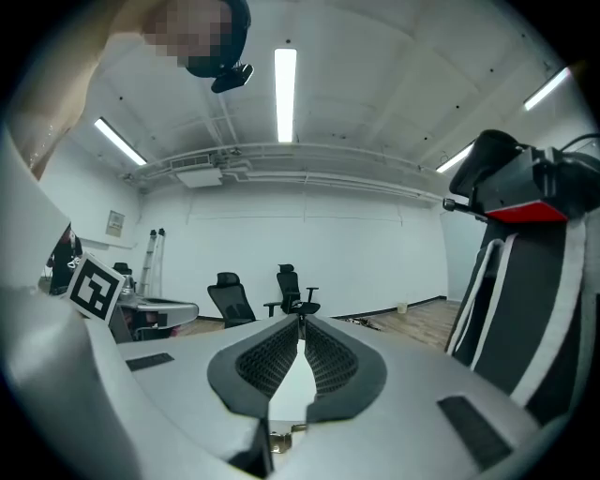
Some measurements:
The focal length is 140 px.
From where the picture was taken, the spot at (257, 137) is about 2.286 m away.
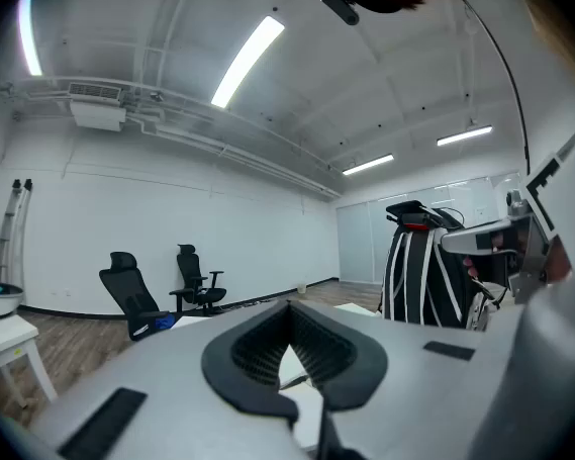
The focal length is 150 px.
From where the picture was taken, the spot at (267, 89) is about 2.052 m away.
